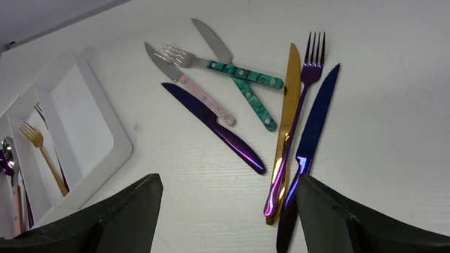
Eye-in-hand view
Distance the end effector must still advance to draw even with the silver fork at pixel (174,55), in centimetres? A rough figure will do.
30 centimetres.
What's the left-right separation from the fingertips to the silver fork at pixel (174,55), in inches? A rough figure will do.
3 inches to the left.
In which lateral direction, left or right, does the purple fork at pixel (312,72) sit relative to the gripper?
Right.
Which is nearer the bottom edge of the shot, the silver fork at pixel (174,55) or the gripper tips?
The gripper tips.
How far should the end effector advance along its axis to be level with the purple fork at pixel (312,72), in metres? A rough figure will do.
0.20 metres.
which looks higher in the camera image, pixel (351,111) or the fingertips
Pixel (351,111).
